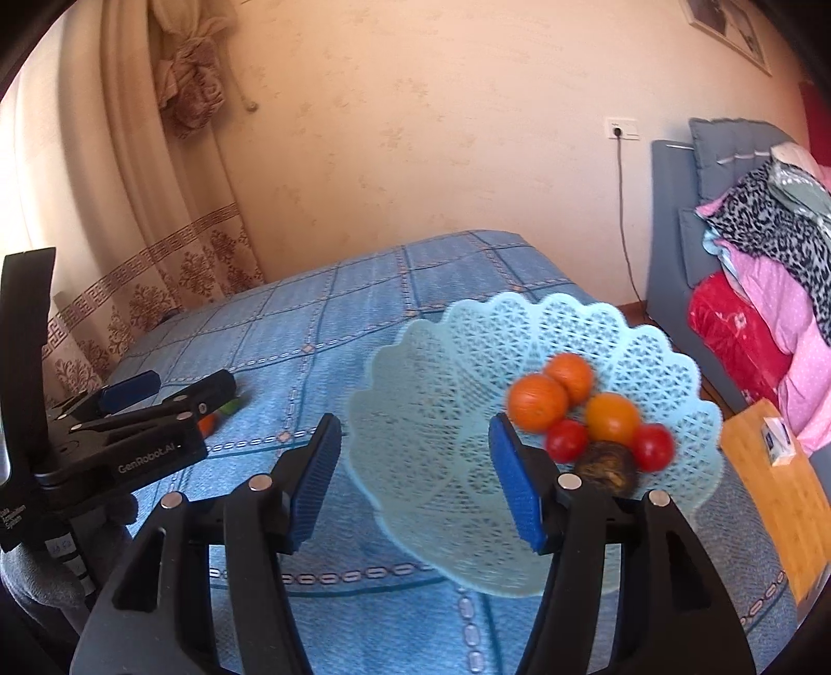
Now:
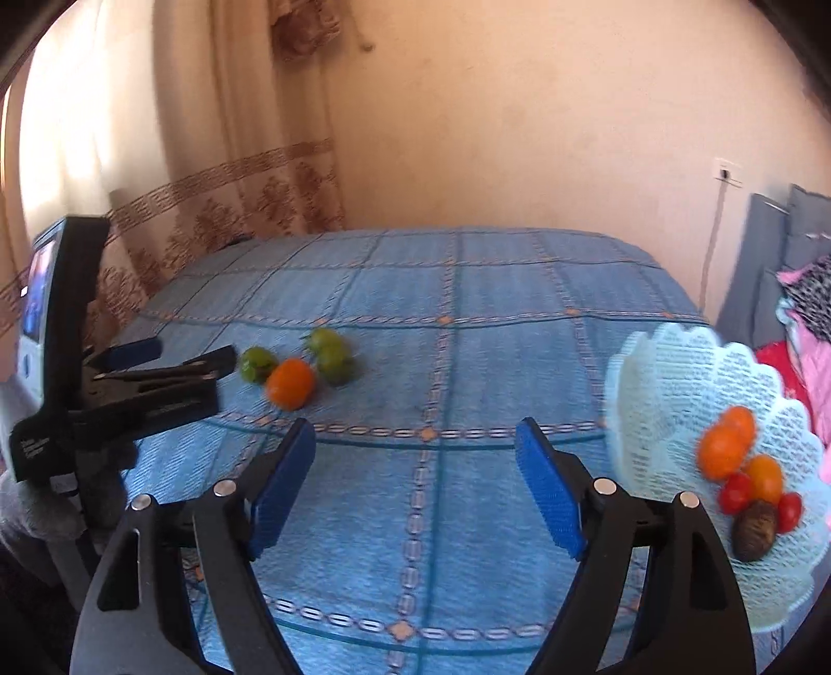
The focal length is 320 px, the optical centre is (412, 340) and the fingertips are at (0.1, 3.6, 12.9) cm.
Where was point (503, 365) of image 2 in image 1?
[343, 373]
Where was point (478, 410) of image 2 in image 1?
[320, 412]
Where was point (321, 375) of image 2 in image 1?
[218, 410]
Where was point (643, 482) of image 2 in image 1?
[452, 448]
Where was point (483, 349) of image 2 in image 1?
[331, 364]
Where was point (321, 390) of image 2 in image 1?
[220, 422]
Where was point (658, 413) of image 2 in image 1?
[470, 384]
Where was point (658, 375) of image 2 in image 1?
[462, 350]
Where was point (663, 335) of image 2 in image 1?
[451, 314]
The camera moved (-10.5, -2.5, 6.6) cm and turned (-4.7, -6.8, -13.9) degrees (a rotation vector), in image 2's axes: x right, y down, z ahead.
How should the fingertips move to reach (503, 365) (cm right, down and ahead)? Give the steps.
Same point in image 1: (343, 373)
Lens distortion: small
With the camera's turn undone = (343, 373) rotated by (4.7, 6.8, 13.9) degrees = (379, 334)
Shift in x = 379 - 503 = -124 px
Pixels from centre = 379 - 412 = -33 px
Depth = (focal length * move right - pixels from centre * move ahead) / shift = (320 * (-10.5) - (-33) * 6.6) / (-124) = (-3360 - (-217.8)) / (-124) = -3142.2 / (-124) = 25.3 cm
Right of the camera ≈ 7.4 cm
Down from the camera ≈ 2.0 cm
From the fingertips = (right, down, depth) - fingertips = (7.4, 2.0, 25.3) - (0.1, 3.6, 12.9) = (7.3, -1.6, 12.4) cm
If I closed now, would that point be between the fingertips? no
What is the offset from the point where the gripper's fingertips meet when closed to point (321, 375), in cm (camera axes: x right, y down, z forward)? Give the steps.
Same point in image 1: (218, 410)
Lens distortion: too large to triangulate
Estimated depth ≈ 24.8 cm
Right of the camera = (x - centre x) * depth / focal length = (321 - 412) * 24.8 / 320 = -7.1 cm
Down from the camera = (y - centre y) * depth / focal length = (375 - 340) * 24.8 / 320 = 2.7 cm
From the fingertips = (right, down, depth) - fingertips = (-7.1, 2.7, 24.8) - (0.1, 3.6, 12.9) = (-7.2, -0.9, 11.9) cm
If I closed now, would that point be between the fingertips? no
